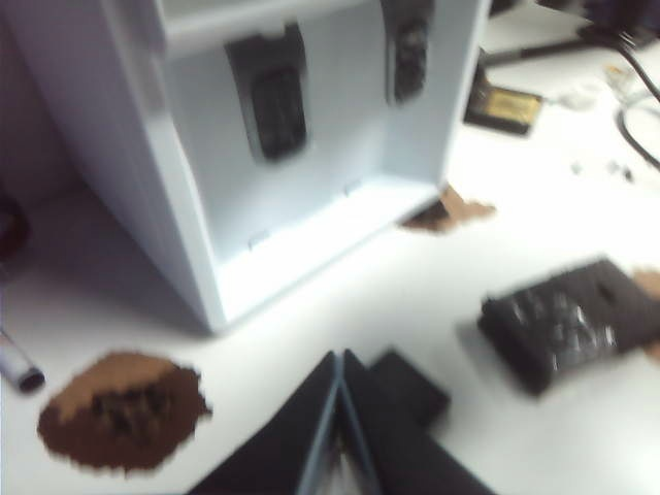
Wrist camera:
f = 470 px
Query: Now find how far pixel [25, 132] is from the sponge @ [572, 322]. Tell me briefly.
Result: approx 46.6 cm
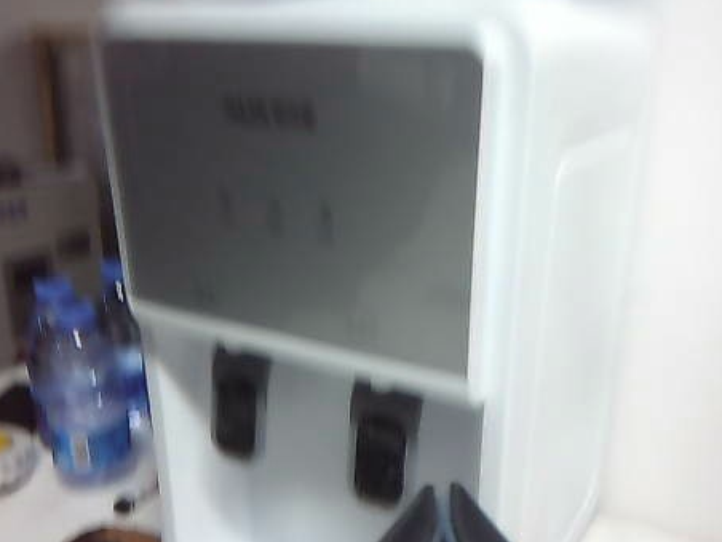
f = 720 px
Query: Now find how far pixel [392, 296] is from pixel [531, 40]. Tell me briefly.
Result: approx 13.6 cm
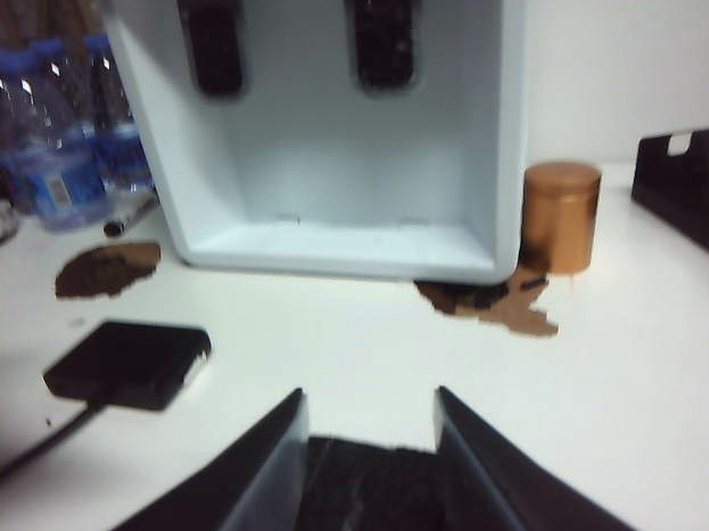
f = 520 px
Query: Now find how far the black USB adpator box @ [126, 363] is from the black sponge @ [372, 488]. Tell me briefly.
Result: approx 15.8 cm
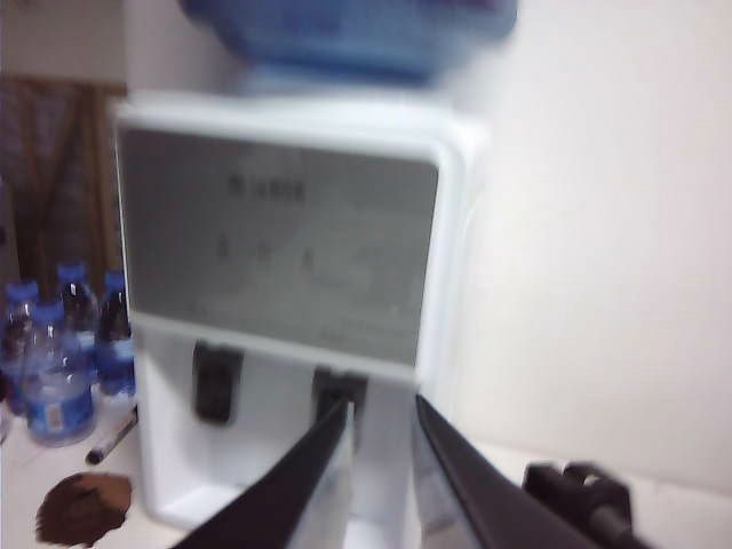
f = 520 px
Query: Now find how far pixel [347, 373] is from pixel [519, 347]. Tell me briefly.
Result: approx 31.0 cm
